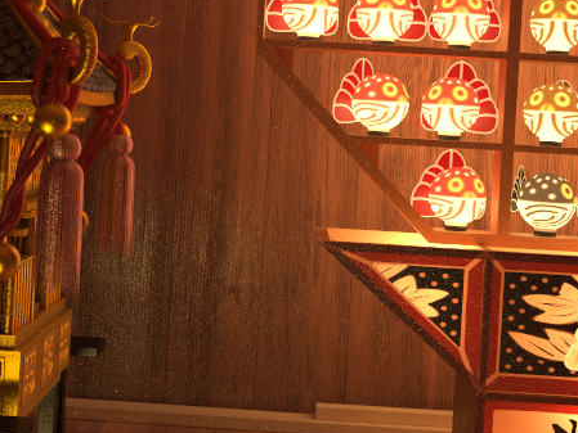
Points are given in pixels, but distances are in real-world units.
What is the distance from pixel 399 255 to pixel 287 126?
848 mm

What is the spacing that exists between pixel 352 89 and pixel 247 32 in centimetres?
63

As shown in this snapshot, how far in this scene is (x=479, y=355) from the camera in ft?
8.65

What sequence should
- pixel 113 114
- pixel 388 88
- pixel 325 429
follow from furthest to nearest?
pixel 325 429 > pixel 388 88 > pixel 113 114

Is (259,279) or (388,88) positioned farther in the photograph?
(259,279)

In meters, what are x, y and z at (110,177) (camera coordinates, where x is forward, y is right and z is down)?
(2.08, -0.33, -0.07)

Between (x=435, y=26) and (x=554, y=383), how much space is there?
0.88m

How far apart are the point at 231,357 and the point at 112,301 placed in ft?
1.27

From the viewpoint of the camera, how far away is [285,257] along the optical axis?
338 centimetres

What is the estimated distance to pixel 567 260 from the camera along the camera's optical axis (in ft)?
8.58

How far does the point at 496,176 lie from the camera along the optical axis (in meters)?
2.78

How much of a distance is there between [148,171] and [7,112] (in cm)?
171

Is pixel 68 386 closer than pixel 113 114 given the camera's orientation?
No

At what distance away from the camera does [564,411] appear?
104 inches

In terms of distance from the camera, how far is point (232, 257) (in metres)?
3.38

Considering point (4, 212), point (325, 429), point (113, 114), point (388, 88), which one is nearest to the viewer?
point (4, 212)

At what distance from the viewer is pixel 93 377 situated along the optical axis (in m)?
3.41

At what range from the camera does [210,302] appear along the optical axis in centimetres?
339

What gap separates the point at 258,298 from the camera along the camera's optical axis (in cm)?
339

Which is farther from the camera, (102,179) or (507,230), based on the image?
(507,230)

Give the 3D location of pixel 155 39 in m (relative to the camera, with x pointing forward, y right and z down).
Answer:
(3.33, -0.40, -0.53)

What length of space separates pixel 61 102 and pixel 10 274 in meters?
0.25

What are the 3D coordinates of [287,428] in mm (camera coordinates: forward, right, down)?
(3298, -4, 600)
